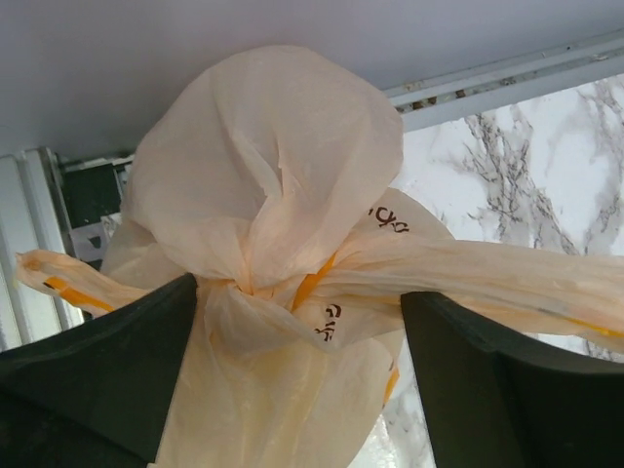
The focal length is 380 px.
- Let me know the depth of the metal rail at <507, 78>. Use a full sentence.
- The range from the camera to the metal rail at <507, 78> is 382 millimetres.
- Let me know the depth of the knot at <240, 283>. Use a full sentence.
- The range from the camera to the knot at <240, 283> is 147 millimetres.
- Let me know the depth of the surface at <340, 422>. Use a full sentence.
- The range from the camera to the surface at <340, 422> is 199 millimetres.
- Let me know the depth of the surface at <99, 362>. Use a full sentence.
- The range from the camera to the surface at <99, 362> is 83 millimetres.
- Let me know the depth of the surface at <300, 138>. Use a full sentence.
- The range from the camera to the surface at <300, 138> is 171 millimetres.
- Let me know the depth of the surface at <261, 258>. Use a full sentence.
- The range from the camera to the surface at <261, 258> is 146 millimetres.
